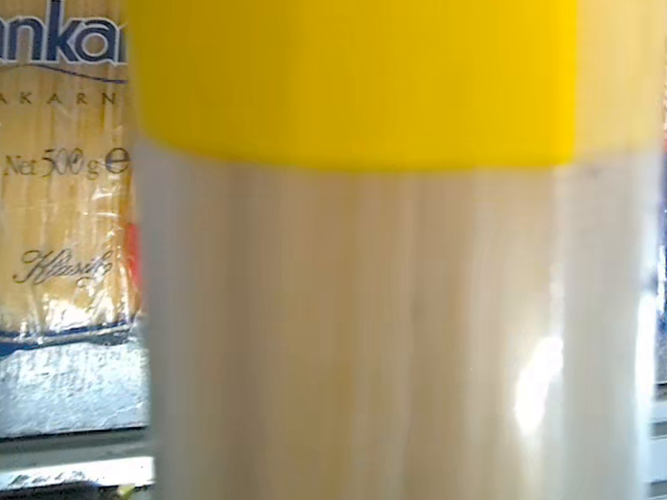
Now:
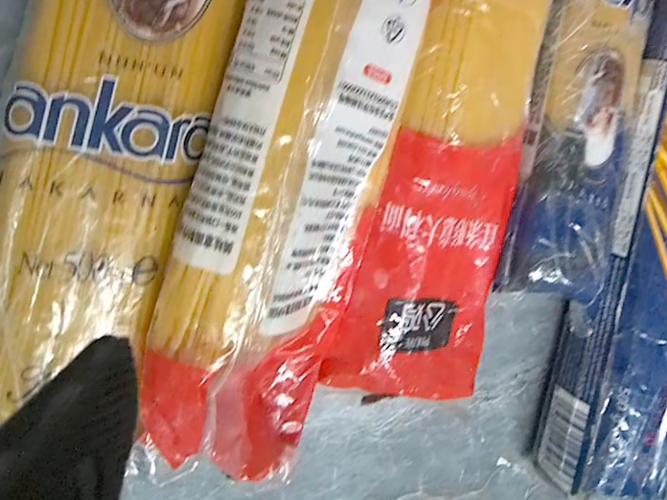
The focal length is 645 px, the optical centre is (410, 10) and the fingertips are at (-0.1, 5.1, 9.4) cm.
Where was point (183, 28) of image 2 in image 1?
out of view
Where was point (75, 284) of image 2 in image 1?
[56, 177]
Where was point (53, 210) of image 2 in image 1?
[26, 117]
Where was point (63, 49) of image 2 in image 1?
out of view
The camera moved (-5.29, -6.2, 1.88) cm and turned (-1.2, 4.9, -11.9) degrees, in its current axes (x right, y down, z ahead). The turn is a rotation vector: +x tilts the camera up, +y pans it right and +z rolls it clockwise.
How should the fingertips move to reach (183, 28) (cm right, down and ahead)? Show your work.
Same point in image 1: out of view, so can't triangulate
Depth by eye ~ 23.3 cm
Right of the camera = (x - centre x) * depth / focal length = (183 - 410) * 23.3 / 645 = -8.2 cm
Down from the camera = (y - centre y) * depth / focal length = (28 - 10) * 23.3 / 645 = 0.7 cm
From the fingertips = (right, down, depth) - fingertips = (-8.2, 0.7, 23.3) - (-0.1, 5.1, 9.4) = (-8.1, -4.4, 13.9) cm
Would the fingertips close on that exact spot? no
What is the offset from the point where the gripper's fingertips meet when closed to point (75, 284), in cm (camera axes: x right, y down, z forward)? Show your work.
Same point in image 1: (56, 177)
Lens distortion: small
With the camera's turn undone = (56, 177) rotated by (1.2, -4.9, 11.9) degrees = (-45, 85)
Disparity in y = 85 - 284 = -199 px
Pixels from centre = 85 - 10 = 75 px
Depth = (focal length * move down - pixels from centre * move ahead) / disparity = (645 * (-6.2) - 75 * 1.88) / (-199) = (-3999 - 141) / (-199) = -4140 / (-199) = 20.8 cm
Right of the camera ~ -10.8 cm
Down from the camera ~ 8.3 cm
From the fingertips = (right, down, depth) - fingertips = (-10.8, 8.3, 20.8) - (-0.1, 5.1, 9.4) = (-10.7, 3.2, 11.4) cm
Would the fingertips close on that exact spot? no
